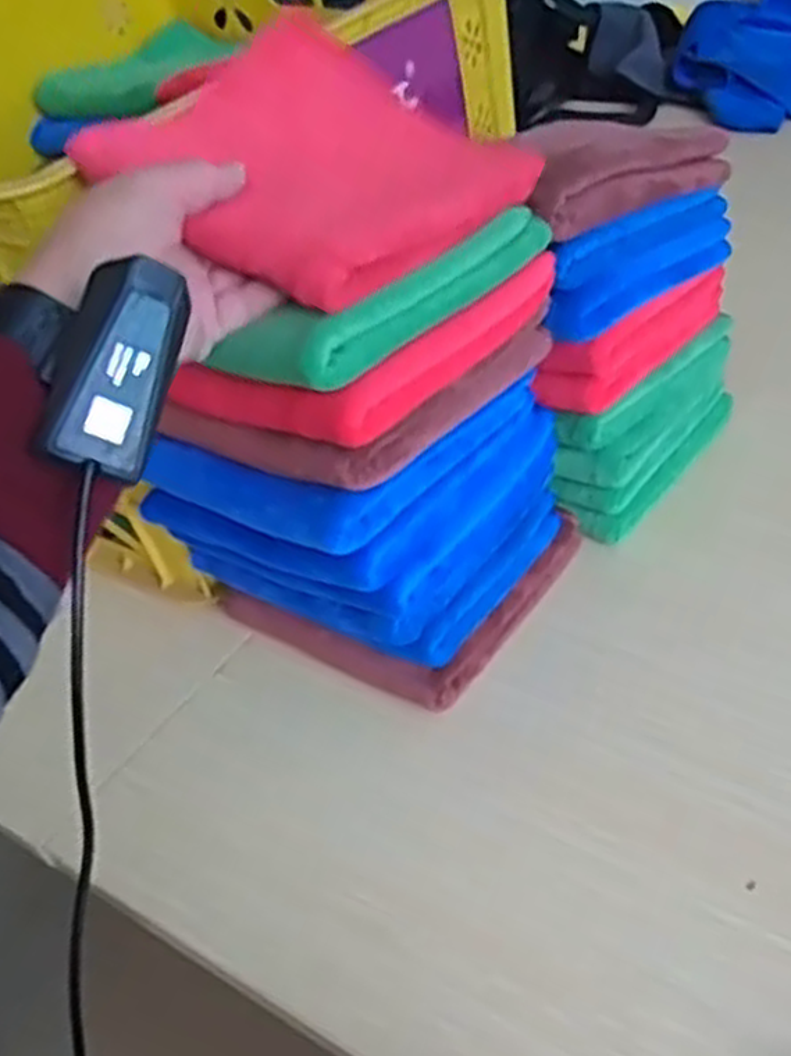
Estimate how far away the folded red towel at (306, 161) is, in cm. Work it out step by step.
Endpoints: (67, 146), (543, 164)
True size ≈ 22.7 cm
Size in pixels = √((543 − 67)² + (164 − 146)²) = 476 px
Focal length ≈ 970 px
Distance = focal length × true size ÷ size in pixels = 970 × 22.7 ÷ 476 = 46.3 cm
